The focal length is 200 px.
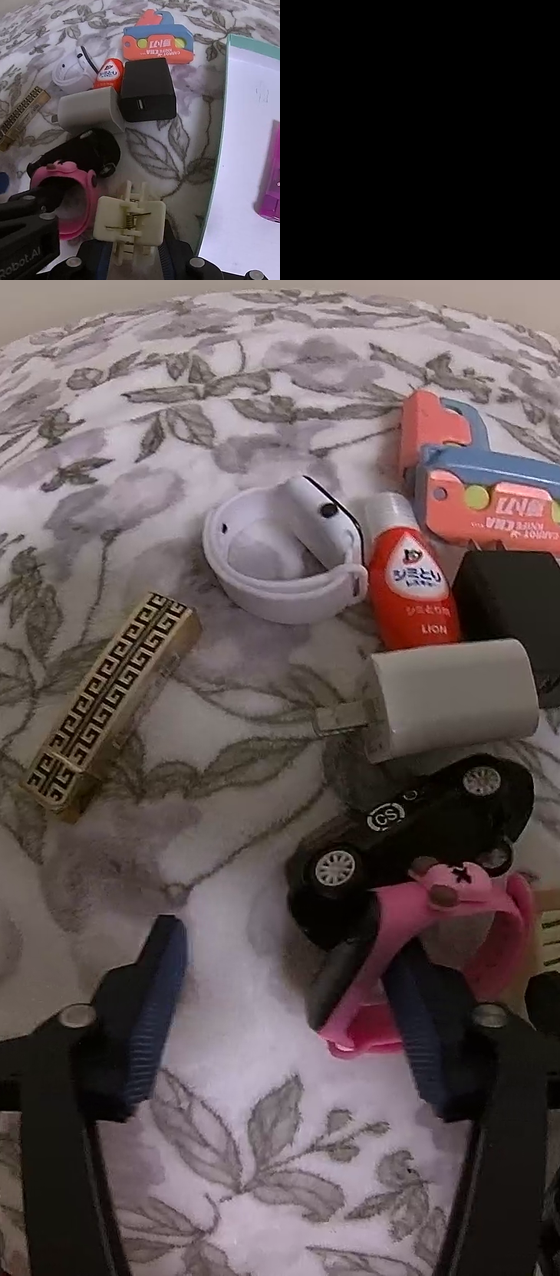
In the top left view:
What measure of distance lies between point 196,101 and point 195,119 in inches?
0.73

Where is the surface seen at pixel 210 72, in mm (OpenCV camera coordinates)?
(69, -70, 183)

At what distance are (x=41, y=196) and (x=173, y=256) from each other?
0.078 m

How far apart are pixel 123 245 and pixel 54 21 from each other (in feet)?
1.288

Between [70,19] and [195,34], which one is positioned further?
[70,19]

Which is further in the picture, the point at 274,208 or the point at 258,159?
the point at 258,159

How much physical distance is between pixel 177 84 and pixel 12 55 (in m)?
0.297

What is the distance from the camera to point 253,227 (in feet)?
0.372

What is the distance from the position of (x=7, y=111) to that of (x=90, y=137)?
0.167 m

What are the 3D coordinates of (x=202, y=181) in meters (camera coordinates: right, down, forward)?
(0.046, 0.029, 0.138)

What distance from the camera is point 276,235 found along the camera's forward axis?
0.106 metres

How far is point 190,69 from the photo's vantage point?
0.618 ft

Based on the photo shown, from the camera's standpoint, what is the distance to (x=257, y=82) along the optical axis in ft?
0.549

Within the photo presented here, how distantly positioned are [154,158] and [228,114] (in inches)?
2.89

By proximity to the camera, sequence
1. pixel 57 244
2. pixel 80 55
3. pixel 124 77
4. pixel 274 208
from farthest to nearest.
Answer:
pixel 80 55 → pixel 124 77 → pixel 274 208 → pixel 57 244

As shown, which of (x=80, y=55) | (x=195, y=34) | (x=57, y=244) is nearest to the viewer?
(x=57, y=244)

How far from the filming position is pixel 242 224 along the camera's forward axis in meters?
0.116

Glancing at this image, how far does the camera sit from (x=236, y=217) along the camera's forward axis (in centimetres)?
11.9

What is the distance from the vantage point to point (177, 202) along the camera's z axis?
134 mm

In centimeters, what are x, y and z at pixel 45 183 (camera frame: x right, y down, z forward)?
(-6.3, 2.8, 12.0)

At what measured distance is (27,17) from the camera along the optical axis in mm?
381

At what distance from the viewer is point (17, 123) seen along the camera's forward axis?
185 millimetres

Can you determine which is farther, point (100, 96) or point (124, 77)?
point (124, 77)
